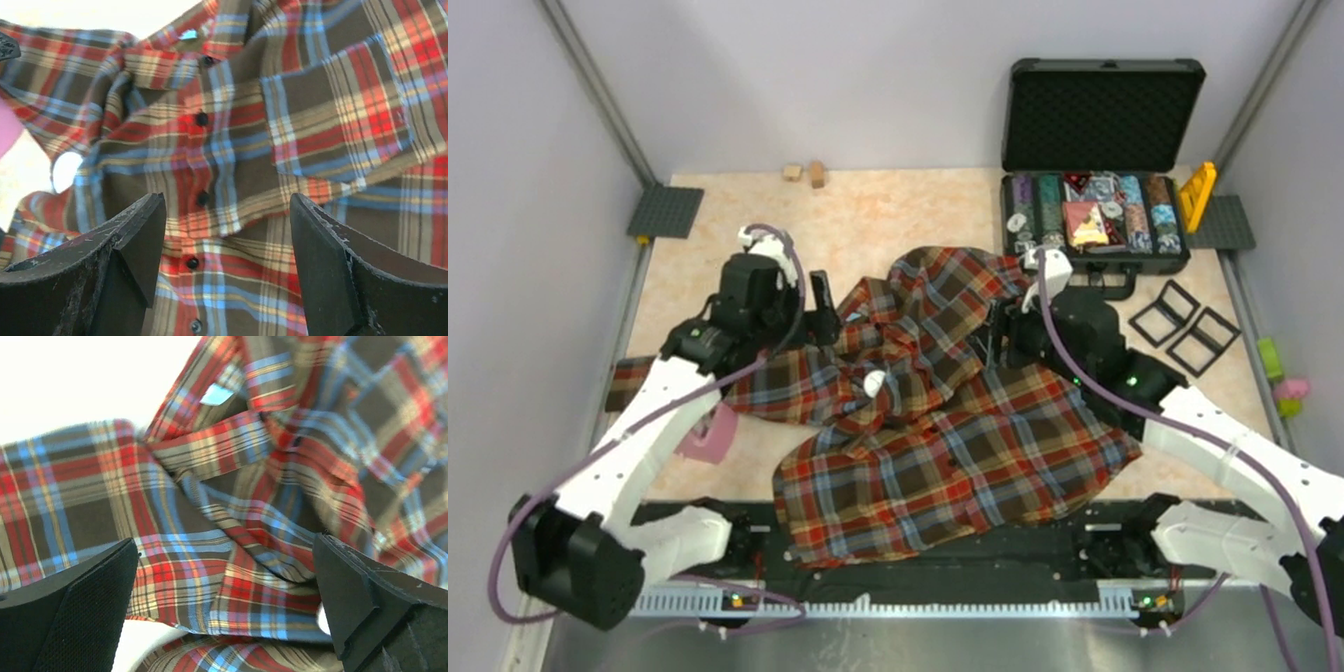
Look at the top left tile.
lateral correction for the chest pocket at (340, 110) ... right
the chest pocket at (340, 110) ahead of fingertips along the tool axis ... 6 in
